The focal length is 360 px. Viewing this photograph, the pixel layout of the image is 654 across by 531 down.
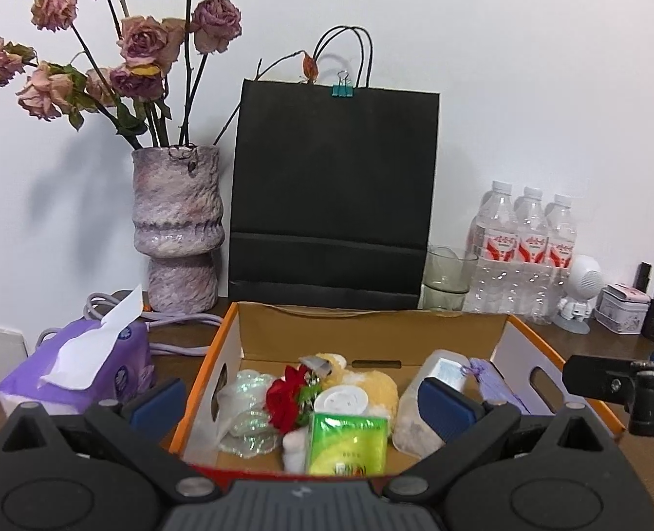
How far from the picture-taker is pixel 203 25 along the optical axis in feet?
1.034

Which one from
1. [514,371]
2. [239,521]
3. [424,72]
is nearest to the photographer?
[239,521]

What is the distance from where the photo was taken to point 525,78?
48.3 centimetres

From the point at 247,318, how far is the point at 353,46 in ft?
1.377

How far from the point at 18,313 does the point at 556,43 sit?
1.226 m

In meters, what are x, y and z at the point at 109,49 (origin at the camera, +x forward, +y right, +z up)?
(0.462, -0.361, 0.381)

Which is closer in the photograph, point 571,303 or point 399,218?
point 399,218

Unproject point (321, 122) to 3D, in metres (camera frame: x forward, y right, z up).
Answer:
(0.423, -0.005, 0.175)

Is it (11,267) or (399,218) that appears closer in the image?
(399,218)

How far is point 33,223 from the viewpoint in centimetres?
55.0

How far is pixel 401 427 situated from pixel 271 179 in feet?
1.030

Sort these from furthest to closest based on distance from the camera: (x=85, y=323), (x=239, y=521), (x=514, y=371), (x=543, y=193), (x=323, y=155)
1. (x=543, y=193)
2. (x=323, y=155)
3. (x=514, y=371)
4. (x=85, y=323)
5. (x=239, y=521)

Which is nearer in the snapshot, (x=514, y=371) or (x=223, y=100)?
(x=514, y=371)

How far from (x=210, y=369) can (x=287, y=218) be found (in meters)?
0.235

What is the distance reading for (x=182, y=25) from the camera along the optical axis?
310mm

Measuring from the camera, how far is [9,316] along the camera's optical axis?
0.609 m

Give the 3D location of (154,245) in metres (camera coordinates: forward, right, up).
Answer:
(0.435, -0.222, 0.029)

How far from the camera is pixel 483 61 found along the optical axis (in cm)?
47.9

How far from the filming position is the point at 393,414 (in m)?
0.260

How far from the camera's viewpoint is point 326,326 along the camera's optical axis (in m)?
0.381

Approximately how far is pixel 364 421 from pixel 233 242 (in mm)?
302

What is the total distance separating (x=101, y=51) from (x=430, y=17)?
0.546 metres

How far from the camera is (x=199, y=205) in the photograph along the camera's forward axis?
446mm
